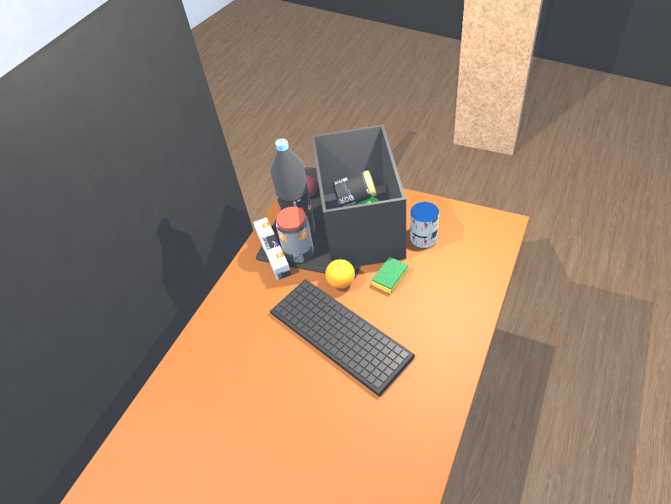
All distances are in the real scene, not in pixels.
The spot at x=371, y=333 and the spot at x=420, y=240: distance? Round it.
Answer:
Approximately 0.3 meters.
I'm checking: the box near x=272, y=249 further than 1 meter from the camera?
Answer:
Yes.
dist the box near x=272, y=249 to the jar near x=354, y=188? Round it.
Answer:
Approximately 0.3 meters.
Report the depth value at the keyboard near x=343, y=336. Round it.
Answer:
Approximately 1.3 meters.
